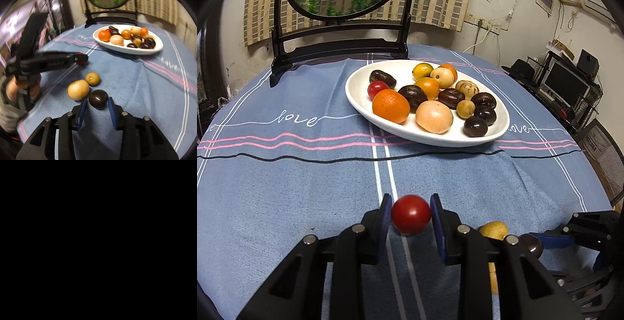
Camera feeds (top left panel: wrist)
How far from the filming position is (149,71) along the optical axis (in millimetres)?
145

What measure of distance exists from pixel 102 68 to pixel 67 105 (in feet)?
0.366

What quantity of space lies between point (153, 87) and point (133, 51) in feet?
0.285

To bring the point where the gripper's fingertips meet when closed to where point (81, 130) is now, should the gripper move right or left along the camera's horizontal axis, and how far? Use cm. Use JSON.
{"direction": "left", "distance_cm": 2.7}

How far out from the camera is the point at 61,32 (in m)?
1.323

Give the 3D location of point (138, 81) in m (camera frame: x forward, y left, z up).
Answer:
(0.139, -0.084, -0.002)

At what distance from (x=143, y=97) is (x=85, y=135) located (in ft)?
0.383

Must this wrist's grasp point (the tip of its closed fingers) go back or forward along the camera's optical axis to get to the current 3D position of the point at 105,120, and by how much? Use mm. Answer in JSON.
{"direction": "back", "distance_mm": 23}

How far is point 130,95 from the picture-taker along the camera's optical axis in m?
0.124

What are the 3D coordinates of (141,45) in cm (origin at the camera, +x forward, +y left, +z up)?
(16.2, -11.8, 9.5)

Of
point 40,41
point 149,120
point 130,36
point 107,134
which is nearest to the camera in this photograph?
point 149,120

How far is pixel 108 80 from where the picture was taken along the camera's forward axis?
153 millimetres

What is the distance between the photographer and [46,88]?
0.545ft

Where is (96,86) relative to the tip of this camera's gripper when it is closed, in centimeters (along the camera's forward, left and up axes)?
(1.9, 0.3, 2.4)

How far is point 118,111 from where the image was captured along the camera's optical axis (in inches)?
3.26

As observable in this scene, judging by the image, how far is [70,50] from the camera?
260 millimetres

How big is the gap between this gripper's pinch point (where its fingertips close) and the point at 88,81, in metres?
0.040

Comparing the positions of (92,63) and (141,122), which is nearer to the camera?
(141,122)

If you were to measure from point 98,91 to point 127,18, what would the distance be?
1.574 ft

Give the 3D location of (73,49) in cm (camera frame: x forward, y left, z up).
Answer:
(25.7, 9.1, 11.6)

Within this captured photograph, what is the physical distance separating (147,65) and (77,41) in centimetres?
28.8

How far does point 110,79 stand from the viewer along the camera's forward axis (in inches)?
6.11

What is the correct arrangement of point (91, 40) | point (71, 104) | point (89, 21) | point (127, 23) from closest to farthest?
point (71, 104)
point (91, 40)
point (127, 23)
point (89, 21)

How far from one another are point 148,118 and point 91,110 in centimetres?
8.9

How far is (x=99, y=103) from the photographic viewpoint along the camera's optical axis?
106 millimetres

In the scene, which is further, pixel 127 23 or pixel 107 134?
pixel 127 23

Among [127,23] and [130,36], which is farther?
[127,23]
